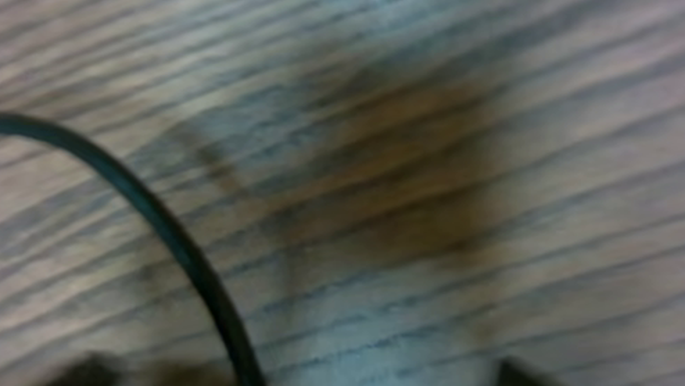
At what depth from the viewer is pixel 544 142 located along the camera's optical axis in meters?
0.101

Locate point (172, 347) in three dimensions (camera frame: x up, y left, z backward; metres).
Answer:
(-0.041, 0.045, -0.114)

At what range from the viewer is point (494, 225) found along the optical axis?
0.105 m

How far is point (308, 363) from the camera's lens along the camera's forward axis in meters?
0.114

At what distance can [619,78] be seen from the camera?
9.8 cm

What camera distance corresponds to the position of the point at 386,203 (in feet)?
0.345

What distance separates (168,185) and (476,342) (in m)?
0.084

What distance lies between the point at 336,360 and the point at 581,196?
0.228 feet

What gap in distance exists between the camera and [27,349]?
0.116 metres

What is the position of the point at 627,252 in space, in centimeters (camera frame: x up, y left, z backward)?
(-1.3, -6.4, -10.6)

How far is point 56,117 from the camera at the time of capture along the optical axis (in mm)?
103

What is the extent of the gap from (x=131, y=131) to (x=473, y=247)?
0.278ft

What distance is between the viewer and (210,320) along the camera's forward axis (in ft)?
0.369
